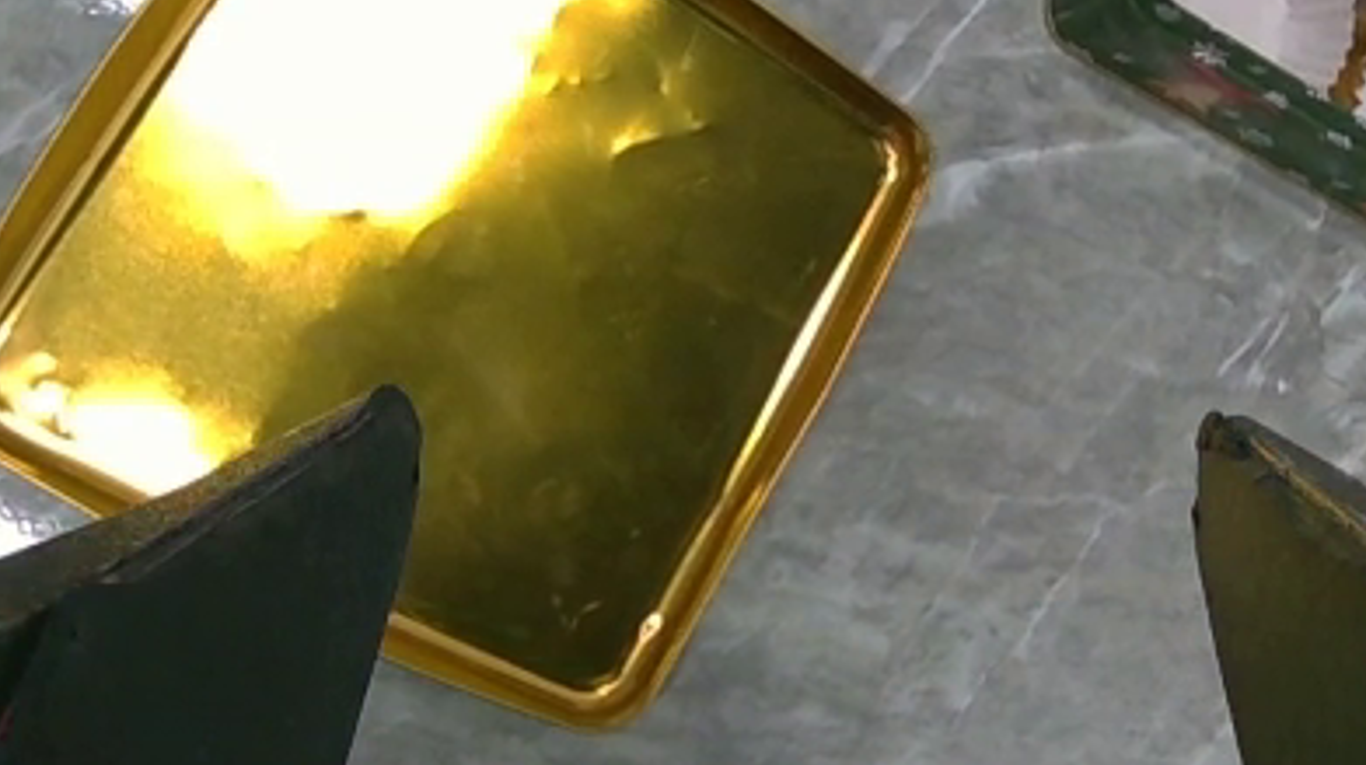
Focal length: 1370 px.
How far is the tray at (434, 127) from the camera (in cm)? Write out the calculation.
Actual size: about 18.2 cm
Edges: (107, 65), (792, 450)
Size in pixels = sqrt((792 - 107)^2 + (450 - 65)^2) = 786 px
Depth = focal length * actual size / size in pixels = 1370 * 18.2 / 786 = 31.7 cm
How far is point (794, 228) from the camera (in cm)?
35.6
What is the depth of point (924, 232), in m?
0.372
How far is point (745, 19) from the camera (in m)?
0.350
